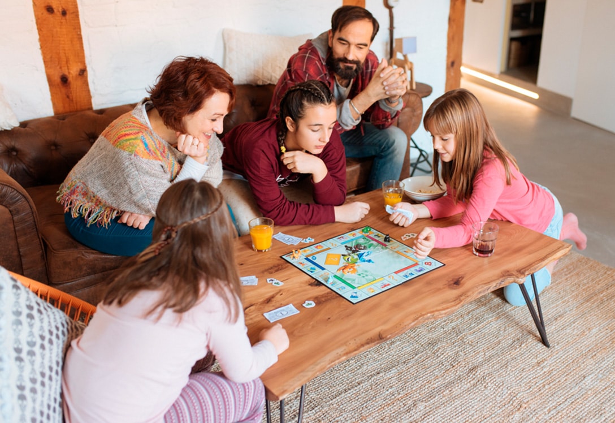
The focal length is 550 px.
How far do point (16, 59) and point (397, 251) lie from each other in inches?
81.5

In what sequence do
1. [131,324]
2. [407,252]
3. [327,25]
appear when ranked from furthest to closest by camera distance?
[327,25]
[407,252]
[131,324]

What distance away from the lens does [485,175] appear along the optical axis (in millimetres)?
2037

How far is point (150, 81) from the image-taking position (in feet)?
10.0

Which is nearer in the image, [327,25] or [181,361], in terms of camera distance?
[181,361]

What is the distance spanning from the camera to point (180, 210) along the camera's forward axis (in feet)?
4.04

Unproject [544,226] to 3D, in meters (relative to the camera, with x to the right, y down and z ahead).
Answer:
(0.98, 0.06, 2.27)

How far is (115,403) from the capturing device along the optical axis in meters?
1.21

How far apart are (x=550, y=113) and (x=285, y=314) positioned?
4.58 meters

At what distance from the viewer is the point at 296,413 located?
1873 mm

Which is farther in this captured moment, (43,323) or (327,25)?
(327,25)

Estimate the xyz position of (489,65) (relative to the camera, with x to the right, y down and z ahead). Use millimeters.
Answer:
(2085, -1670, 6312)

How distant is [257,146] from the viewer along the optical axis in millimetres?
2268

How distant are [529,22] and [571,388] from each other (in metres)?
5.31

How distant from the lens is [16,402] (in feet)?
3.63

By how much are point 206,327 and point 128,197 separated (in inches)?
40.5

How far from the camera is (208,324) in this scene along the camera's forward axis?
125 centimetres

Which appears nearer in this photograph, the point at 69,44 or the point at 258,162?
the point at 258,162

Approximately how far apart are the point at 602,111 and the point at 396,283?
3871mm

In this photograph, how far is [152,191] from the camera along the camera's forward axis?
82.8 inches

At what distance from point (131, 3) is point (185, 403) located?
2.23 meters

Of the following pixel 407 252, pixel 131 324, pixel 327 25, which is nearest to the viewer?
pixel 131 324

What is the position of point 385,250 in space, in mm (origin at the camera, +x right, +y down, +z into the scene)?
(276, 140, 1957)
